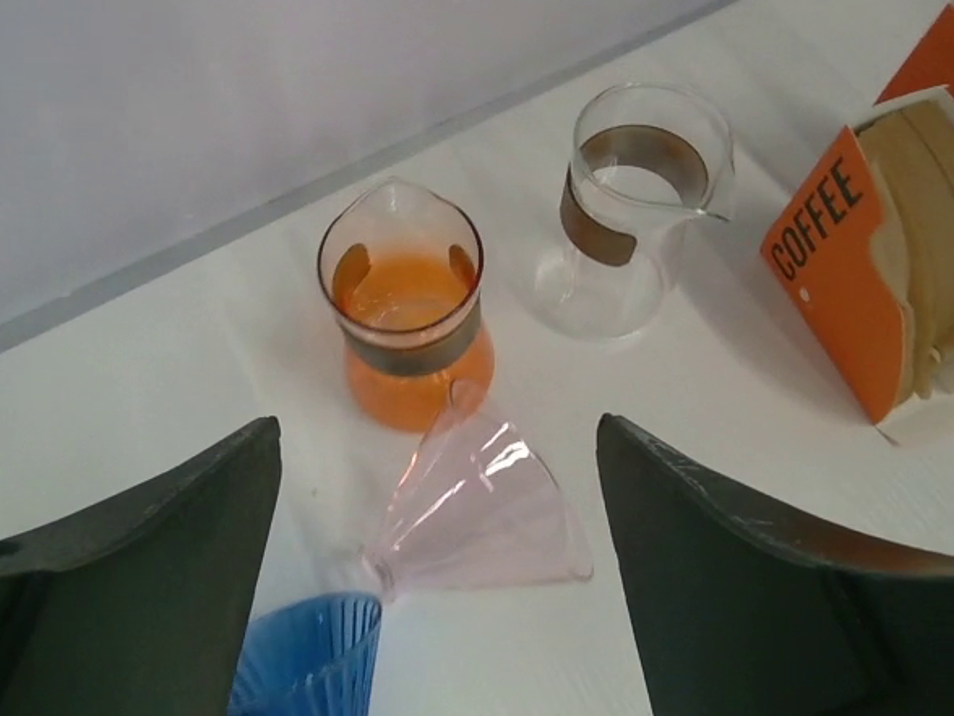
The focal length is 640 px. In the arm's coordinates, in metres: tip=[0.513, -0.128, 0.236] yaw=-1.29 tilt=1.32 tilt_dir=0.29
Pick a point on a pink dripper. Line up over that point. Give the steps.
Pink dripper: pixel (481, 504)
Spot straight below the gripper: (463, 554)
Error right in the picture ~ 0.010 m
Error up in the picture ~ 0.027 m
Picture right, in the arm's axes = (cos(yaw), sin(yaw)) = (cos(-1.29), sin(-1.29)) = (0.277, -0.961)
Picture up, in the arm's axes = (-sin(yaw), cos(yaw)) = (0.961, 0.277)
Move = error right * picture right + error up * picture up = 0.010 * (0.277, -0.961) + 0.027 * (0.961, 0.277) = (0.029, -0.002) m
Target = tip + move = (0.513, -0.128) + (0.029, -0.002) = (0.542, -0.130) m
Length of the move = sqrt(0.029**2 + (-0.002)**2) = 0.029 m
Already lined up (within 0.02 m)? 0.029 >= 0.02, so no
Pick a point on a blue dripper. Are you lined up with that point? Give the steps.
Blue dripper: pixel (300, 666)
Spot straight below the gripper: (463, 554)
Error right in the picture ~ -0.077 m
Error up in the picture ~ -0.055 m
Picture right, in the arm's axes = (cos(yaw), sin(yaw)) = (cos(-1.29), sin(-1.29)) = (0.277, -0.961)
Picture up, in the arm's axes = (-sin(yaw), cos(yaw)) = (0.961, 0.277)
Move = error right * picture right + error up * picture up = -0.077 * (0.277, -0.961) + (-0.055) * (0.961, 0.277) = (-0.074, 0.059) m
Target = tip + move = (0.513, -0.128) + (-0.074, 0.059) = (0.439, -0.069) m
Length of the move = sqrt((-0.074)**2 + 0.059**2) = 0.095 m
Lined up (within 0.02 m)? 0.095 >= 0.02, so no
